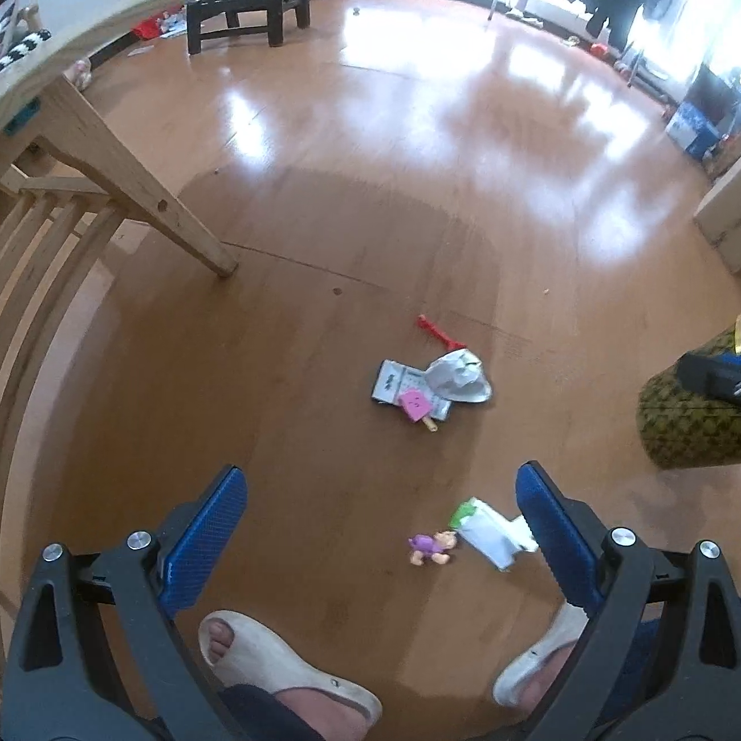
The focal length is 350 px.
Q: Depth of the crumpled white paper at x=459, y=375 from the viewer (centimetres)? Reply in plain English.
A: The crumpled white paper at x=459, y=375 sits 42.6 centimetres from the camera.
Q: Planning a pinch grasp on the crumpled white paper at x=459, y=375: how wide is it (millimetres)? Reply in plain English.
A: From the image, the width of the crumpled white paper at x=459, y=375 is estimated at 73 millimetres.
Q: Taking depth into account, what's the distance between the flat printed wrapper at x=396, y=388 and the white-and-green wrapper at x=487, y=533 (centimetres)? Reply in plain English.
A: The actual distance between the flat printed wrapper at x=396, y=388 and the white-and-green wrapper at x=487, y=533 is close to 22.5 centimetres.
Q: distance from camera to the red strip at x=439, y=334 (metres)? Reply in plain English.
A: In this image, the depth of the red strip at x=439, y=334 is roughly 0.502 metres.
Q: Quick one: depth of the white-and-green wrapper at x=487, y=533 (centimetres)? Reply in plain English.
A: Along the camera's viewing axis, the white-and-green wrapper at x=487, y=533 is 39.7 centimetres out.
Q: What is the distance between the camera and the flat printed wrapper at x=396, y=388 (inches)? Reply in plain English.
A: The z-distance from the camera to the flat printed wrapper at x=396, y=388 is 18.0 inches.
